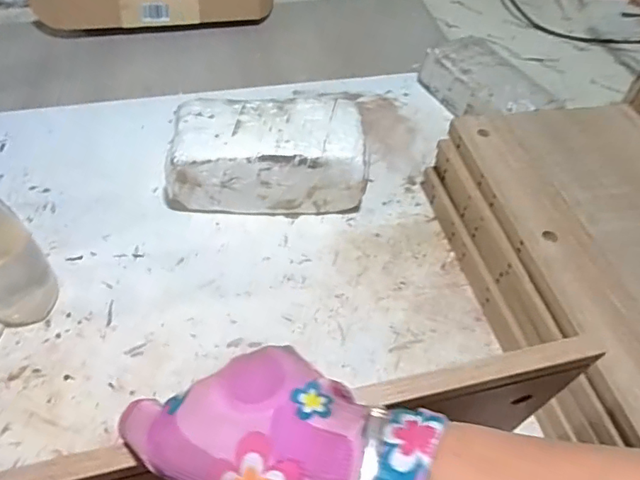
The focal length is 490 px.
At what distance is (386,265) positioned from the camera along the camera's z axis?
61.5 cm

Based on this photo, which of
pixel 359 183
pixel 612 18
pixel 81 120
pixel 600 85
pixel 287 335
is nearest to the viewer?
pixel 287 335

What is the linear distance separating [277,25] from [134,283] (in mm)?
600

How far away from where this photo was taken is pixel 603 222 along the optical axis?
1.753ft

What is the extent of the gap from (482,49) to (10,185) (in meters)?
0.743

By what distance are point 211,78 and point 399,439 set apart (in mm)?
783

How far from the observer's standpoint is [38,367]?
0.497m

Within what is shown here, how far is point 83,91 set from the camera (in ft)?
2.647

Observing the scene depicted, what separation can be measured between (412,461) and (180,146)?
1.566 ft

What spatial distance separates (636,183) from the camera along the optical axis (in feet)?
1.883

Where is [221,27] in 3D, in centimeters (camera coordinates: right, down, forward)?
(-18.8, -40.4, 92.0)

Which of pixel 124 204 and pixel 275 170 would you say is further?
pixel 124 204

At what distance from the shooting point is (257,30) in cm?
91.6

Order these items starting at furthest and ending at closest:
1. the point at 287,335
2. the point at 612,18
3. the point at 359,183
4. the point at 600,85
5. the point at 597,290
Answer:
the point at 612,18
the point at 600,85
the point at 359,183
the point at 287,335
the point at 597,290

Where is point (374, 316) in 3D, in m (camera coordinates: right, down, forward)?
(0.059, 0.087, 0.568)

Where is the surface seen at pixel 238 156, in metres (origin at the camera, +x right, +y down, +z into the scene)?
(-0.097, -0.098, 0.569)

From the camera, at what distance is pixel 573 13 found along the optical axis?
3.511 feet

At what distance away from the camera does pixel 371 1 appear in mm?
1040

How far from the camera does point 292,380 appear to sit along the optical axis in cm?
22.4

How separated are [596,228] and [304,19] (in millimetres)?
675

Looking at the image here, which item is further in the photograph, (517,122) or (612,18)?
(612,18)

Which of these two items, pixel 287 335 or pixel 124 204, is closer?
pixel 287 335

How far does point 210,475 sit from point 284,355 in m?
0.065
